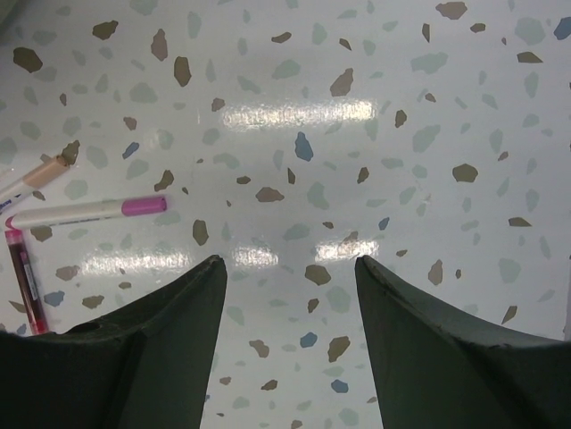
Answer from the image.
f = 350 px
Query: How far does the hand need to go straight ahead to be even with the dark red pen? Reply in plain English.
Result: 82 millimetres along the approach axis.
Query: Can you confirm the dark red pen lies to the right of the end effector? (Y/N)
Result: N.
